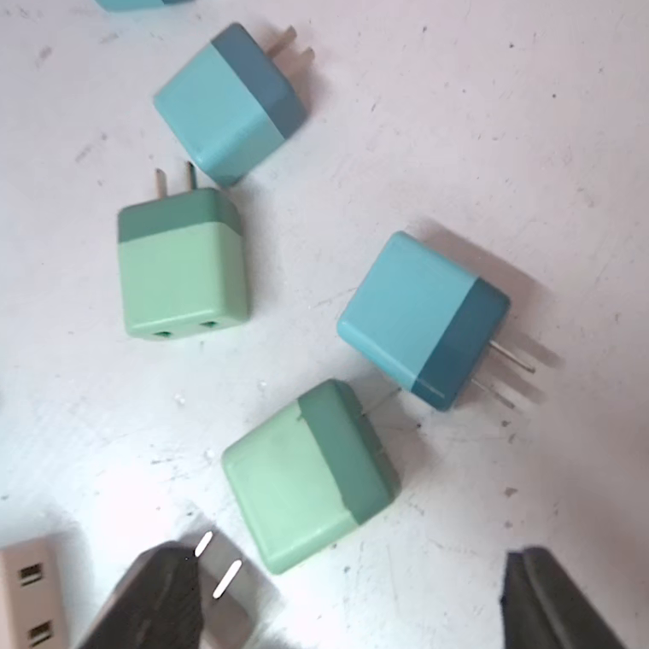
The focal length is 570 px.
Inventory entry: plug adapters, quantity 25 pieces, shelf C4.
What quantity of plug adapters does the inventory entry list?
The entry lists 25 pieces.

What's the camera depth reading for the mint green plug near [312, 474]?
17.6 centimetres

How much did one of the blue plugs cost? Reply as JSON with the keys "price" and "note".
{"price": null, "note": "The photo can't show what the plug cost."}

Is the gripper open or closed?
The gripper is open, with its two dark fingers well apart.

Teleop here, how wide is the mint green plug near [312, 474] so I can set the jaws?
4.7 centimetres

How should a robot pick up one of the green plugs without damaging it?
Grip it by the sides of its plastic body and avoid pressing on the metal prongs.

